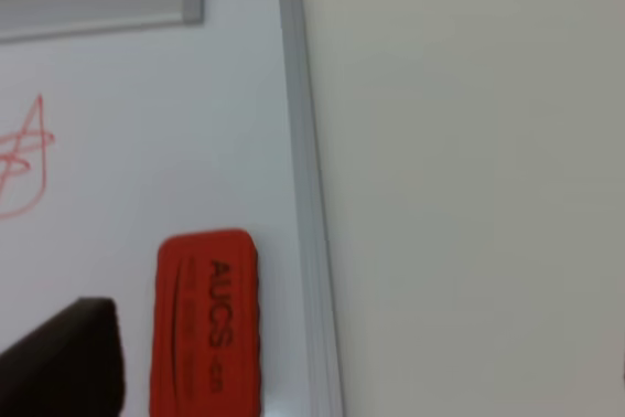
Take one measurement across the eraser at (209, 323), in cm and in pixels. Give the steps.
Physical size: about 5.5 cm
Endpoints: (153, 323), (258, 323)
Apparent size = 258 - 153 = 105 px
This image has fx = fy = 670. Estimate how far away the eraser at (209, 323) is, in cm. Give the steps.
Depth = focal length * physical size / apparent size = 670 * 5.5 / 105 = 35.1 cm
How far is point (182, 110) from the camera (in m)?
0.448
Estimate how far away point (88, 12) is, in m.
0.479
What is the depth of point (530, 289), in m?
0.391
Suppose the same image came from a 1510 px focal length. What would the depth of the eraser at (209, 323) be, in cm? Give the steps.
Depth = focal length * physical size / apparent size = 1510 * 5.5 / 105 = 79.1 cm
